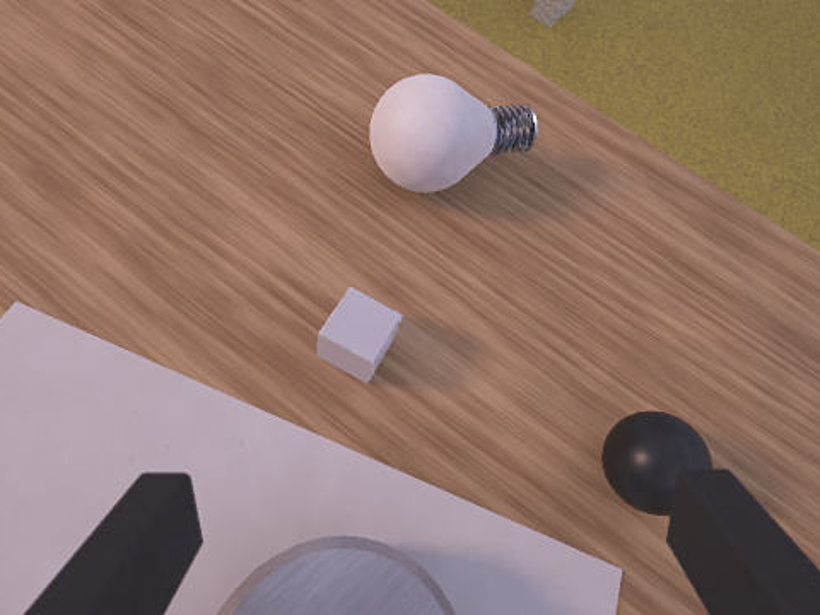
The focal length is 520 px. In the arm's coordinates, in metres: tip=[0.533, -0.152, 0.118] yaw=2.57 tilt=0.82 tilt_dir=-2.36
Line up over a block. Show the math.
Block: at (357, 333)
Where the gripper would land, going straight down: (363, 541)
Offset right in the image ≈ -0.009 m
Offset up in the image ≈ 0.076 m
Image right, in the arm's axes = (cos(yaw), sin(yaw)) = (cos(2.57), sin(2.57)) = (-0.841, 0.541)
Image up, in the arm's axes = (-sin(yaw), cos(yaw)) = (-0.541, -0.841)
Move = offset right · image right + offset up · image up = -0.009 · (-0.841, 0.541) + 0.076 · (-0.541, -0.841) = (-0.034, -0.069) m
New position = tip + move = (0.533, -0.152) + (-0.034, -0.069) = (0.499, -0.221) m
Length of the move = √((-0.034)² + (-0.069)²) = 0.077 m
Lined up before moving (within 0.02 m)? 0.077 ≥ 0.02, so no
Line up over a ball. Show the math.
Ball: at (651, 458)
Where the gripper would land, going straight down: (363, 541)
Offset right in the image ≈ 0.108 m
Offset up in the image ≈ 0.029 m
Image right, in the arm's axes = (cos(yaw), sin(yaw)) = (cos(2.57), sin(2.57)) = (-0.841, 0.541)
Image up, in the arm's axes = (-sin(yaw), cos(yaw)) = (-0.541, -0.841)
Move = offset right · image right + offset up · image up = 0.108 · (-0.841, 0.541) + 0.029 · (-0.541, -0.841) = (-0.107, 0.034) m
New position = tip + move = (0.533, -0.152) + (-0.107, 0.034) = (0.426, -0.118) m
Length of the move = √((-0.107)² + 0.034²) = 0.112 m
Lined up before moving (within 0.02 m)? 0.112 ≥ 0.02, so no
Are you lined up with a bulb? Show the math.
Bulb: at (443, 132)
Where the gripper would land, going straight down: (363, 541)
Offset right in the image ≈ 0.024 m
Offset up in the image ≈ 0.173 m
Image right, in the arm's axes = (cos(yaw), sin(yaw)) = (cos(2.57), sin(2.57)) = (-0.841, 0.541)
Image up, in the arm's axes = (-sin(yaw), cos(yaw)) = (-0.541, -0.841)
Move = offset right · image right + offset up · image up = 0.024 · (-0.841, 0.541) + 0.173 · (-0.541, -0.841) = (-0.114, -0.133) m
New position = tip + move = (0.533, -0.152) + (-0.114, -0.133) = (0.419, -0.285) m
Length of the move = √((-0.114)² + (-0.133)²) = 0.175 m
Lined up (within 0.02 m)? 0.175 ≥ 0.02, so no
